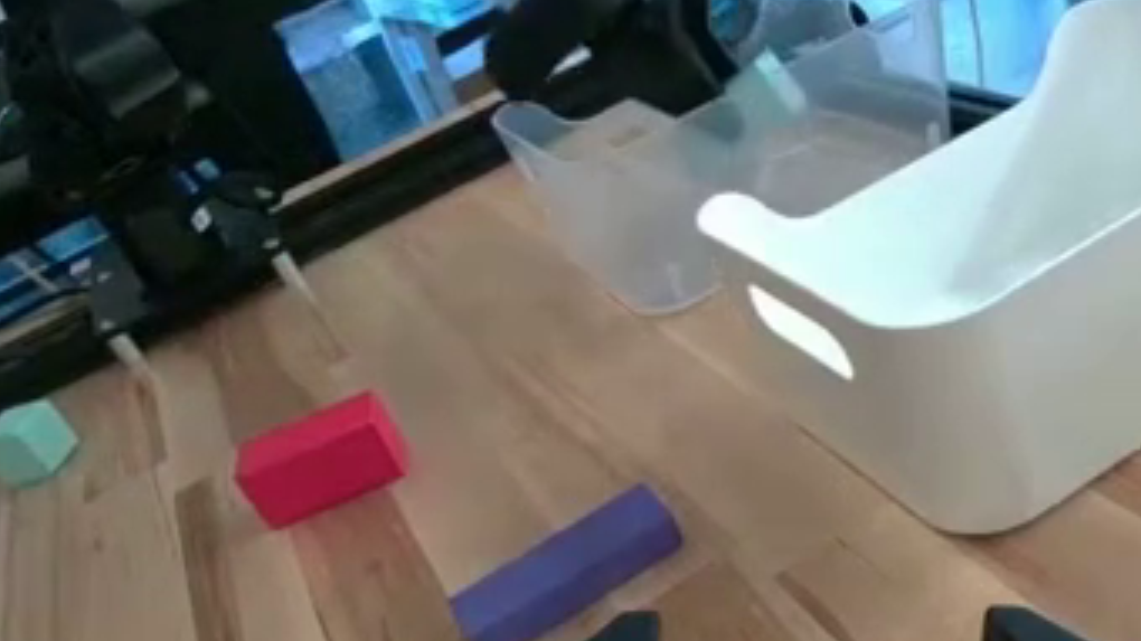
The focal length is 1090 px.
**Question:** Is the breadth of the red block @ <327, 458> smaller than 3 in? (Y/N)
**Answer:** Y

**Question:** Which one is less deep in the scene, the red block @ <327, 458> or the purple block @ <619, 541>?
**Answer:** The purple block

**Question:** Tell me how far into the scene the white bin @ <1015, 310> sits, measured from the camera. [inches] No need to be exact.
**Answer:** Approximately 11 in

